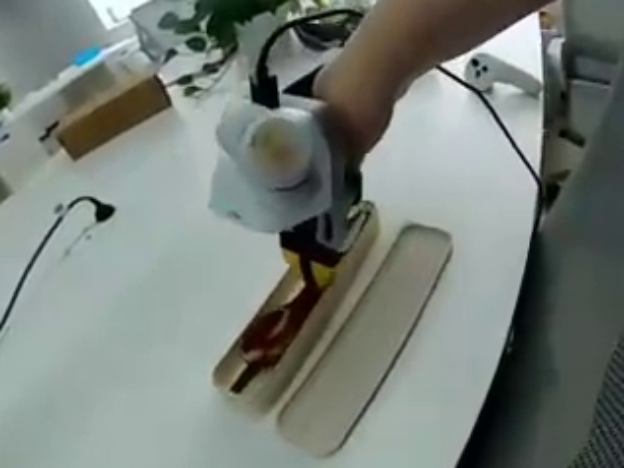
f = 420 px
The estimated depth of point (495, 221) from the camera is 15.8 inches.
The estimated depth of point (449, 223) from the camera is 16.3 inches.
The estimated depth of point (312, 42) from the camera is 38.1 inches.
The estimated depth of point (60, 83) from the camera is 100.9 inches.
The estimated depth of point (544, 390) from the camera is 10.4 inches.
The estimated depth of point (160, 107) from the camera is 37.9 inches.
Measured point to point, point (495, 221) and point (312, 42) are 29.5 inches apart.
